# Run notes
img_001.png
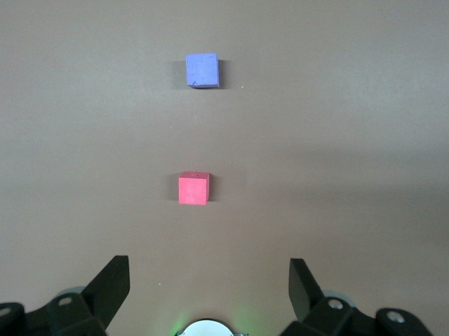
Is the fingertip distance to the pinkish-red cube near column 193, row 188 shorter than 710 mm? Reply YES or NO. YES
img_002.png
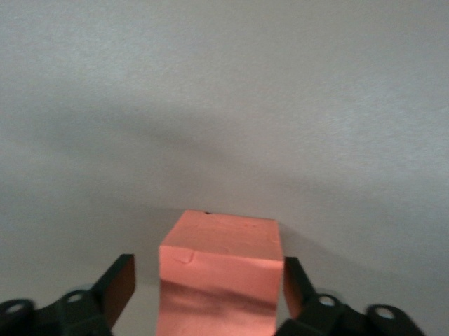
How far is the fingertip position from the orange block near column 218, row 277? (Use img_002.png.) 36 mm
